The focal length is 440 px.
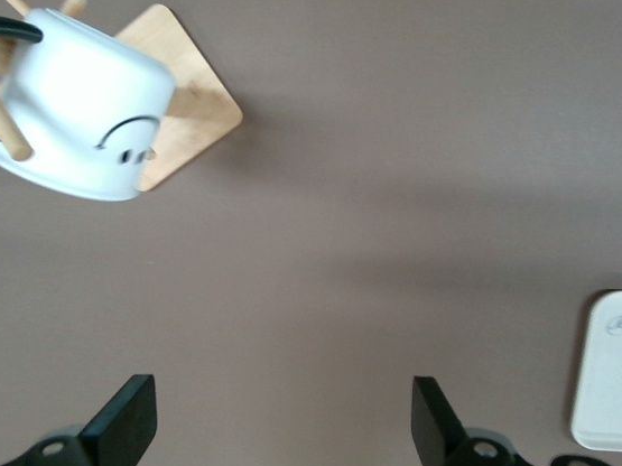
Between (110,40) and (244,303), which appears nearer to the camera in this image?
(110,40)

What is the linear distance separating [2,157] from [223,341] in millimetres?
378

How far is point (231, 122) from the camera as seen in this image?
1.694ft

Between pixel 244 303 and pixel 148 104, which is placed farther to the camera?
pixel 244 303

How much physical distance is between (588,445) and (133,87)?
682 mm

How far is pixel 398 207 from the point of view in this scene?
538 millimetres

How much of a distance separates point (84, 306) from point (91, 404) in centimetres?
14.1

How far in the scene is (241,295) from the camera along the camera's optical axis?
0.56 m

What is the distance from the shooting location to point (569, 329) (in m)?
0.56

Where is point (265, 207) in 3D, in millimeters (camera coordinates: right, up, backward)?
(-57, 31, -541)

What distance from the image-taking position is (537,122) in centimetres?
51.7

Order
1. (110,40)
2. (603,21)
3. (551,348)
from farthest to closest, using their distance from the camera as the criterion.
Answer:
(551,348)
(603,21)
(110,40)

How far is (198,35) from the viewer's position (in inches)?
20.02

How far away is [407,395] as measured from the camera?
57.8cm

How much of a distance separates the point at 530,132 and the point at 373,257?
24.1 centimetres

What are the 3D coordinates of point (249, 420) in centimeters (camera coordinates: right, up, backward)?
(-8.4, -25.6, -58.8)

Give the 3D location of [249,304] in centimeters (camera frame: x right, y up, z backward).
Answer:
(-8.0, -9.2, -56.1)

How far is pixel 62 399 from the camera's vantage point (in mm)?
589

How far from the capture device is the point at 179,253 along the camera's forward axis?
55.2 centimetres

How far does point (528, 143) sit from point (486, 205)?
3.45 inches

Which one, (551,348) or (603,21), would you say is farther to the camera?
(551,348)

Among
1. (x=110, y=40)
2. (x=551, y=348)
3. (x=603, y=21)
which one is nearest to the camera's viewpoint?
(x=110, y=40)

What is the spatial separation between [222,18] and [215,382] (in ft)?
1.50
